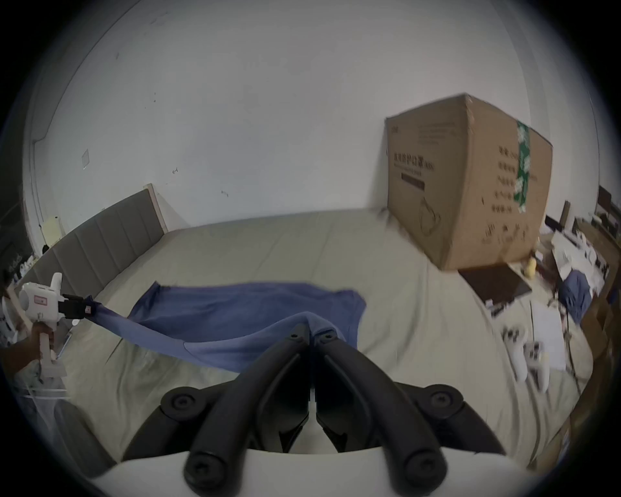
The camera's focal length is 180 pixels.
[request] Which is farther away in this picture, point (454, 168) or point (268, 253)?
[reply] Point (268, 253).
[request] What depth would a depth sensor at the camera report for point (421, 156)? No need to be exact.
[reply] 506 millimeters.
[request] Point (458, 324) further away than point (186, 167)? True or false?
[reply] False.
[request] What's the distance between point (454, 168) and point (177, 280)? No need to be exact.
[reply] 932 millimeters.
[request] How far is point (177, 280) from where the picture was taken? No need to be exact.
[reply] 553 millimeters.
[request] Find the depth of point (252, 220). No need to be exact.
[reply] 990 millimeters.
